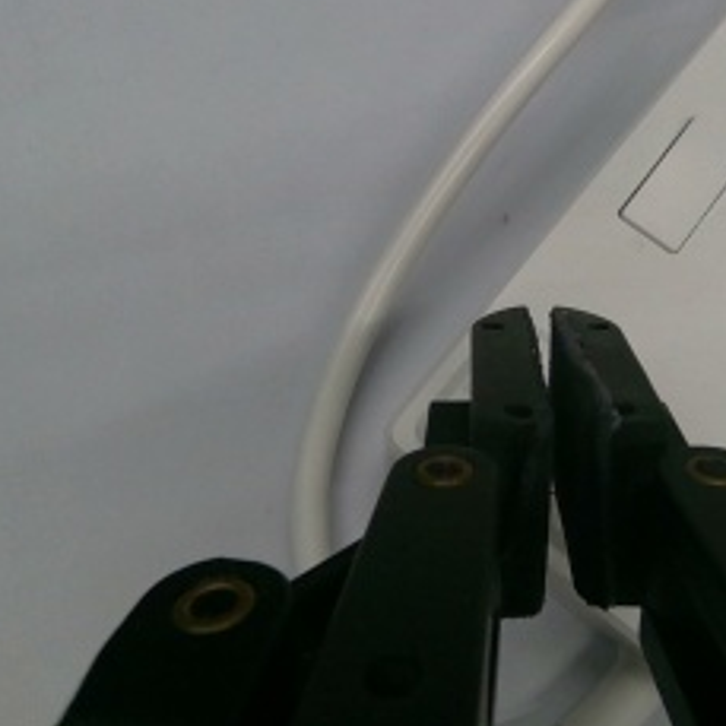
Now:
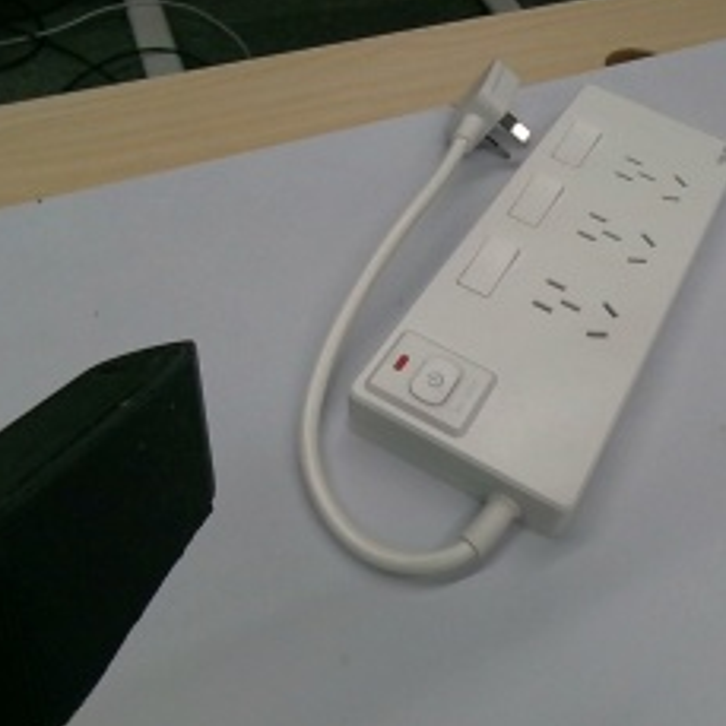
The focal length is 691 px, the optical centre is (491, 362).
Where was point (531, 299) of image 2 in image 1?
out of view
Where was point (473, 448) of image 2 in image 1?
hidden
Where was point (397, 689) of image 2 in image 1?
out of view
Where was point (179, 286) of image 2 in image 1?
[122, 150]
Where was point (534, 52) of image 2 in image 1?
out of view
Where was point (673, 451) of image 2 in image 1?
out of view
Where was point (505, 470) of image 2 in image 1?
hidden
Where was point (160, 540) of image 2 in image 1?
on the gripper
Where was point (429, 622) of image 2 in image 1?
out of view
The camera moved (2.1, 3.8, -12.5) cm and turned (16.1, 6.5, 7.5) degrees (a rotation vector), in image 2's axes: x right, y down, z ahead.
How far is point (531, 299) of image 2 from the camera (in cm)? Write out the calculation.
Same point in image 1: out of view, so can't triangulate
Depth ≈ 26.2 cm
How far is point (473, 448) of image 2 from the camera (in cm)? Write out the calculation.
Same point in image 1: hidden, so can't triangulate
Depth ≈ 22.6 cm
